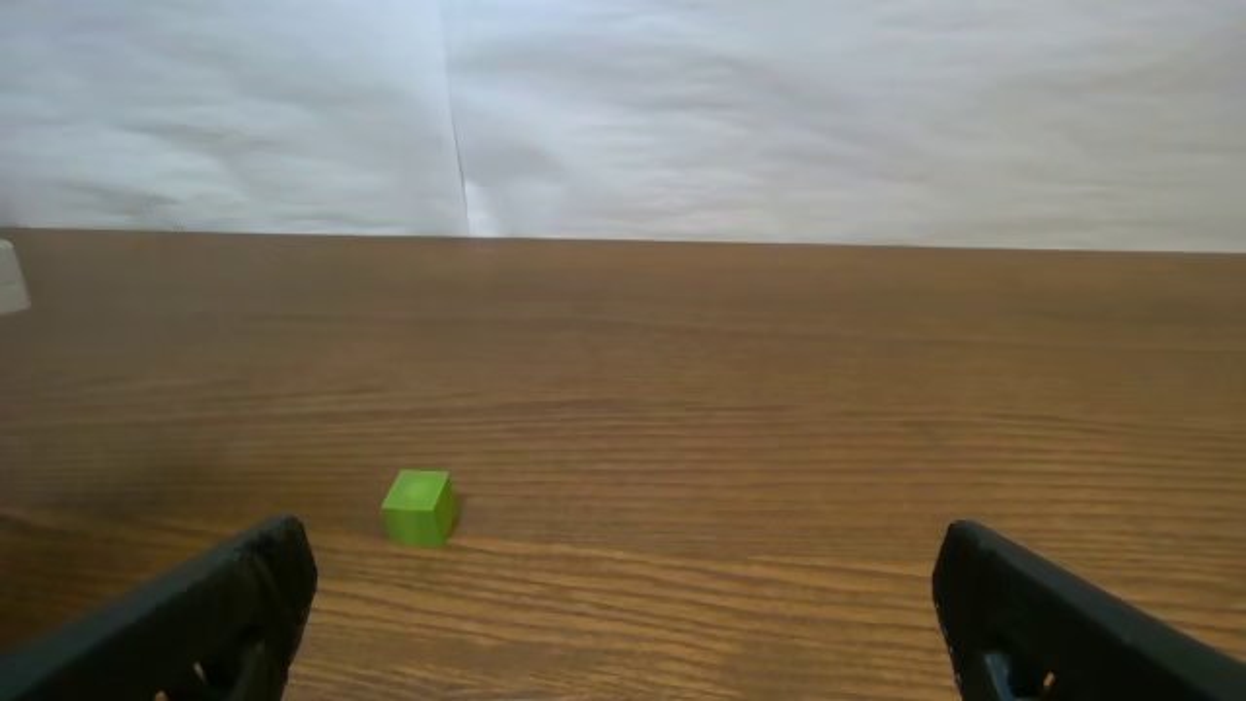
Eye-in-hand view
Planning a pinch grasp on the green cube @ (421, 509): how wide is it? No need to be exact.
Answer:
4 cm.
